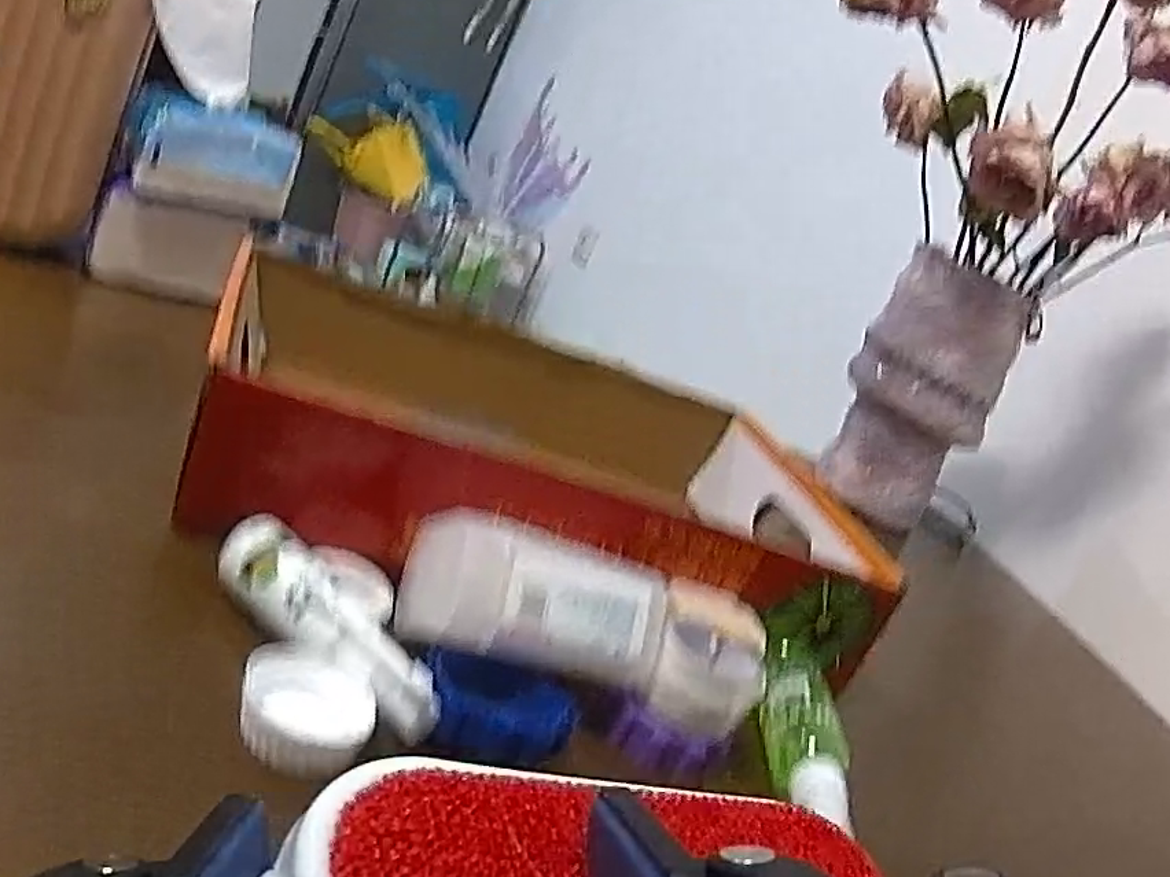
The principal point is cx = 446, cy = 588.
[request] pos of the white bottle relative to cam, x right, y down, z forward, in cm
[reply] (3.9, 1.0, 34.5)
